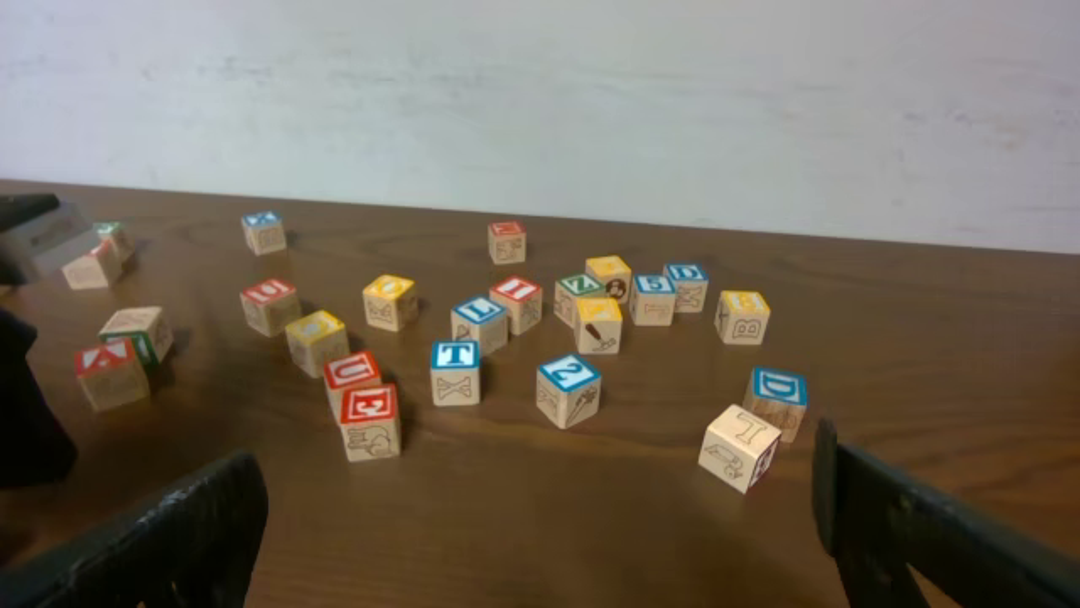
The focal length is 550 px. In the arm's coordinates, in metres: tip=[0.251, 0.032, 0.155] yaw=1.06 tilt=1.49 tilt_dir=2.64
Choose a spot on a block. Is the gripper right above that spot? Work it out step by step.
Block: pixel (739, 436)
Spot straight below the gripper: below the picture
Offset right in the picture ≈ 0.110 m
Offset up in the picture ≈ 0.160 m
Picture right, in the arm's axes = (cos(yaw), sin(yaw)) = (cos(1.06), sin(1.06)) = (0.489, 0.872)
Picture up, in the arm's axes = (-sin(yaw), cos(yaw)) = (-0.872, 0.489)
Move = offset right × picture right + offset up × picture up = 0.110 × (0.489, 0.872) + 0.160 × (-0.872, 0.489) = (-0.086, 0.174) m
Goal = tip + move = (0.251, 0.032) + (-0.086, 0.174) = (0.165, 0.206) m
Length of the move = √((-0.086)² + 0.174²) = 0.194 m
Lined up (within 0.02 m)? 0.194 ≥ 0.02, so no
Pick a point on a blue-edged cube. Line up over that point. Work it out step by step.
Blue-edged cube: pixel (456, 355)
Spot straight below the gripper: below the picture
Offset right in the picture ≈ -0.052 m
Offset up in the picture ≈ 0.220 m
Picture right, in the arm's axes = (cos(yaw), sin(yaw)) = (cos(1.06), sin(1.06)) = (0.489, 0.872)
Picture up, in the arm's axes = (-sin(yaw), cos(yaw)) = (-0.872, 0.489)
Move = offset right × picture right + offset up × picture up = -0.052 × (0.489, 0.872) + 0.220 × (-0.872, 0.489) = (-0.217, 0.062) m
Goal = tip + move = (0.251, 0.032) + (-0.217, 0.062) = (0.034, 0.094) m
Length of the move = √((-0.217)² + 0.062²) = 0.226 m
Lined up before the move (within 0.02 m)? 0.226 ≥ 0.02, so no
